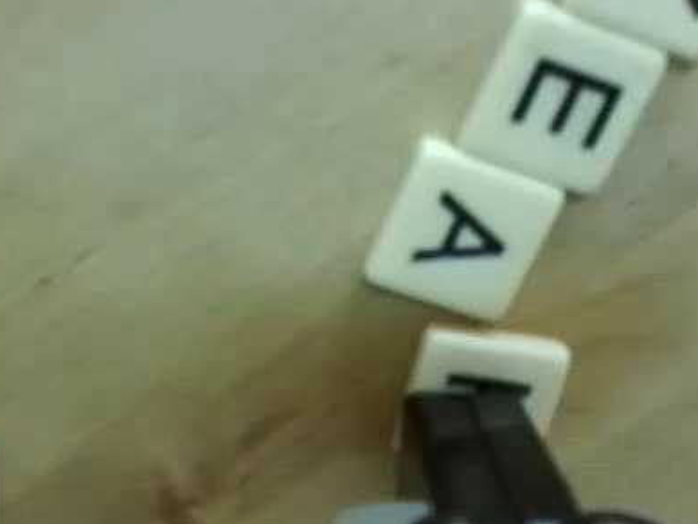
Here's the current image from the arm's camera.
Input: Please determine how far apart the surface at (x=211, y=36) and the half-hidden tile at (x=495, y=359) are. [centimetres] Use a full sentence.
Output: A straight line from the surface at (x=211, y=36) to the half-hidden tile at (x=495, y=359) would be 5.6 cm long.
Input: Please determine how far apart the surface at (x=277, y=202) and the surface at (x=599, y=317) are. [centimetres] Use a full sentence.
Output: A straight line from the surface at (x=277, y=202) to the surface at (x=599, y=317) would be 4.6 cm long.
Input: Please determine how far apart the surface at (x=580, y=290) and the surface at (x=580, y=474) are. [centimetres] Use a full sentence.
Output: A straight line from the surface at (x=580, y=290) to the surface at (x=580, y=474) would be 2.8 cm long.
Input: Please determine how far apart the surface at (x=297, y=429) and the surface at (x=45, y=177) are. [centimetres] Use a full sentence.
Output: A straight line from the surface at (x=297, y=429) to the surface at (x=45, y=177) would be 4.8 cm long.
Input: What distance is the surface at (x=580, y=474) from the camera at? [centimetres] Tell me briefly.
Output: The depth at the surface at (x=580, y=474) is 18.5 cm.
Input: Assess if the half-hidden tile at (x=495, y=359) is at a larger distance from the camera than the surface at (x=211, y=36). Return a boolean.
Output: true
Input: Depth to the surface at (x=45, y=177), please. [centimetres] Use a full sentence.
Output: From the lens, the surface at (x=45, y=177) is about 15.3 cm away.
